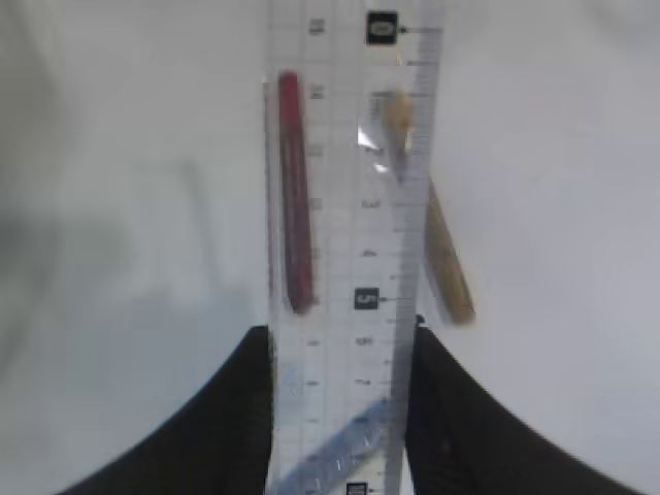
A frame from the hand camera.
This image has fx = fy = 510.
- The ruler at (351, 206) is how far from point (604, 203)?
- 23.4 cm.
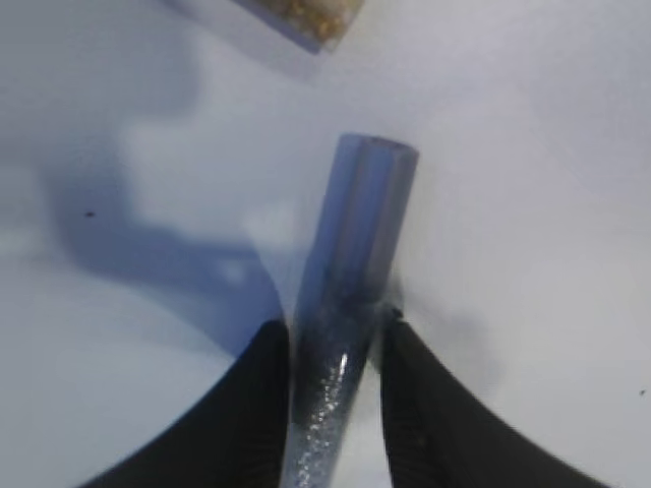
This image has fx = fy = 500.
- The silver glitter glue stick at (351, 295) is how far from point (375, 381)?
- 3.2 cm.
